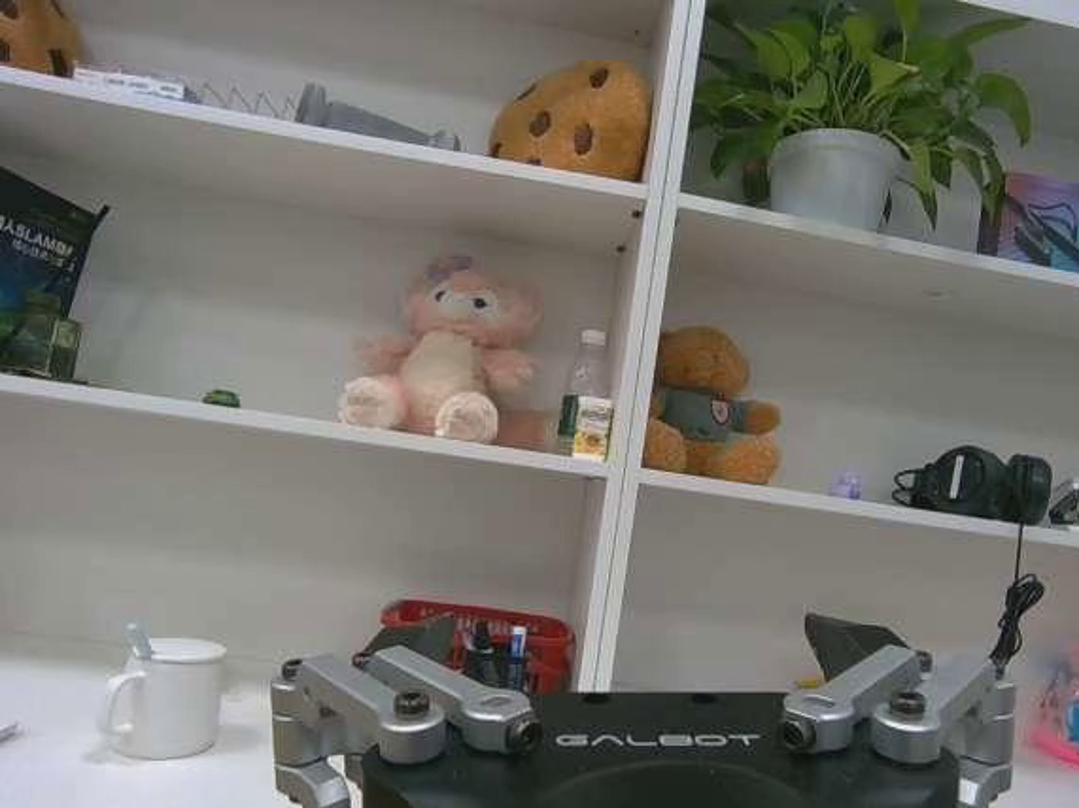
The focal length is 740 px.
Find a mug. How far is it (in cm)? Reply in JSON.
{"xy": [167, 695], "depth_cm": 67.5}
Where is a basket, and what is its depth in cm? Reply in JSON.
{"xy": [484, 640], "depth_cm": 84.3}
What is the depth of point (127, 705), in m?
0.70
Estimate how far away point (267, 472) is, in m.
1.05
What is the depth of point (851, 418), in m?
1.16
